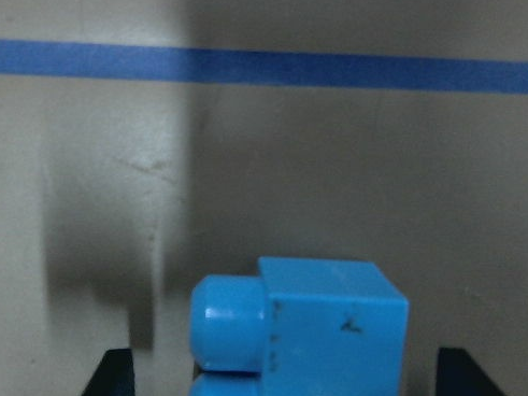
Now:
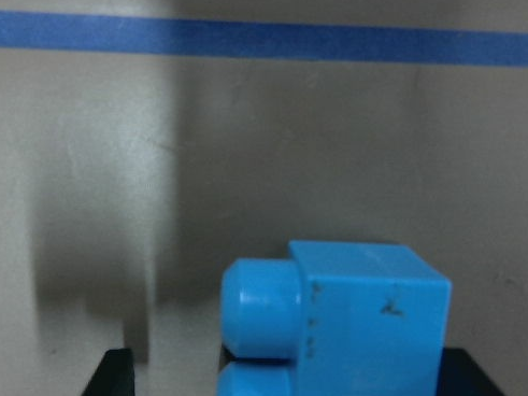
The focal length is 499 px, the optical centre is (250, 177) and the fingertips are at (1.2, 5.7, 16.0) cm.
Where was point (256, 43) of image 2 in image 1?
[223, 69]
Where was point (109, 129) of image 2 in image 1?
[84, 150]
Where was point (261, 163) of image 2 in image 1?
[231, 182]
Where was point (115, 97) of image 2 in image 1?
[88, 120]
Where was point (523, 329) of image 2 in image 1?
[489, 344]
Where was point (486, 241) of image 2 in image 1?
[451, 259]
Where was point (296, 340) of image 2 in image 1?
[260, 355]
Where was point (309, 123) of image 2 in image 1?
[276, 145]
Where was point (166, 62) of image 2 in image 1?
[137, 87]
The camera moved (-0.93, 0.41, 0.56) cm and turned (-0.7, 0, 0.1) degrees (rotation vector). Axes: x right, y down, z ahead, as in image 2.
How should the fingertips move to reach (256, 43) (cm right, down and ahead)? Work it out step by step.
Same point in image 1: (223, 69)
Lens distortion: small
Corrected for the turn = (223, 69) rotated by (0.7, 0, -0.1) degrees = (223, 63)
Parallax in x = 223 - 256 = -33 px
Pixels from centre = 223 - 250 = -27 px
Depth = (focal length * move right - pixels from centre * move ahead) / parallax = (499 * (-0.93) - (-27) * 0.56) / (-33) = (-464.07 - (-15.12)) / (-33) = -448.95 / (-33) = 13.6 cm
Right of the camera = (x - centre x) * depth / focal length = (256 - 250) * 13.6 / 499 = 0.2 cm
Down from the camera = (y - centre y) * depth / focal length = (43 - 177) * 13.6 / 499 = -3.7 cm
Offset = (right, down, depth) - fingertips = (0.2, -3.7, 13.6) - (1.2, 5.7, 16.0) = (-1.0, -9.4, -2.4) cm
Is that point where the fingertips would close? no
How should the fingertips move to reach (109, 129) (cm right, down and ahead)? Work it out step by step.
Same point in image 1: (84, 150)
Lens distortion: small
Corrected for the turn = (84, 150) rotated by (0.7, 0, -0.1) degrees = (84, 144)
Parallax in x = 84 - 109 = -25 px
Pixels from centre = 84 - 250 = -166 px
Depth = (focal length * move right - pixels from centre * move ahead) / parallax = (499 * (-0.93) - (-166) * 0.56) / (-25) = (-464.07 - (-92.96)) / (-25) = -371.11 / (-25) = 14.8 cm
Right of the camera = (x - centre x) * depth / focal length = (109 - 250) * 14.8 / 499 = -4.2 cm
Down from the camera = (y - centre y) * depth / focal length = (129 - 177) * 14.8 / 499 = -1.4 cm
Offset = (right, down, depth) - fingertips = (-4.2, -1.4, 14.8) - (1.2, 5.7, 16.0) = (-5.4, -7.1, -1.2) cm
Is that point where the fingertips would close? no
